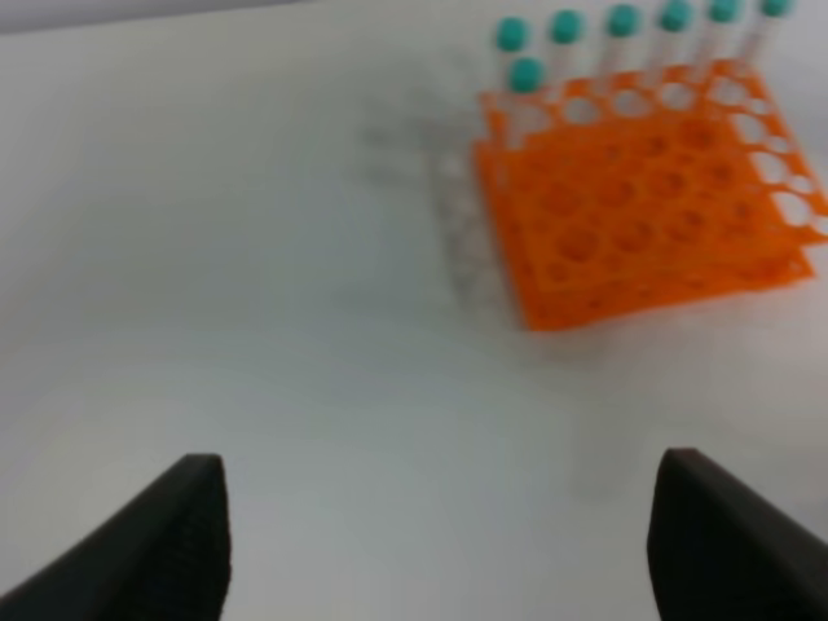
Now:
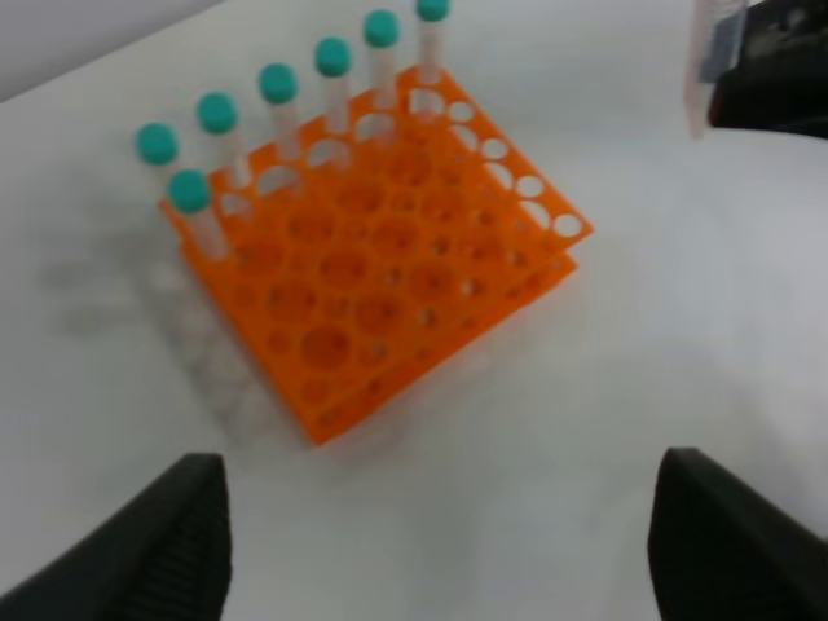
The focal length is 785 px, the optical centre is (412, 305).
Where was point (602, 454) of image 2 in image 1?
[785, 439]
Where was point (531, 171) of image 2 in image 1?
[807, 173]
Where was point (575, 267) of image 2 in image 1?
[813, 275]
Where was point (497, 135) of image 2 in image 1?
[787, 135]
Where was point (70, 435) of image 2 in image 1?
[342, 247]
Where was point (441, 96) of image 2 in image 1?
[745, 89]
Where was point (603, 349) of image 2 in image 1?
[817, 357]
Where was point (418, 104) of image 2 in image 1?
[721, 91]
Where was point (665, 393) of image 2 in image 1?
out of view
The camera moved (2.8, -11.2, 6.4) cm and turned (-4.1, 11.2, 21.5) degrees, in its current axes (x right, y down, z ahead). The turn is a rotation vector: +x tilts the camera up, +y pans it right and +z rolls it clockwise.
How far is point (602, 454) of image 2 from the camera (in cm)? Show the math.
Match in image 1: (785, 439)
Lens distortion: small
Corrected for the turn = (785, 439) rotated by (4.1, -11.2, -21.5) degrees = (624, 268)
Shift in y = 268 - 454 = -186 px
Pixels from centre = 268 - 305 = -37 px
Depth = (focal length · move down - pixels from centre · move ahead) / shift = (785 · (-11.2) - (-37) · 6.4) / (-186) = (-8792 - (-236.8)) / (-186) = -8555.2 / (-186) = 46.0 cm
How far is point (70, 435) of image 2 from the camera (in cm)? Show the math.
Match in image 1: (342, 247)
Lens distortion: small
Corrected for the turn = (342, 247) rotated by (4.1, -11.2, -21.5) degrees = (157, 248)
Shift in y = 248 - 435 = -187 px
Pixels from centre = 248 - 305 = -57 px
Depth = (focal length · move down - pixels from centre · move ahead) / shift = (785 · (-11.2) - (-57) · 6.4) / (-187) = (-8792 - (-364.8)) / (-187) = -8427.2 / (-187) = 45.1 cm
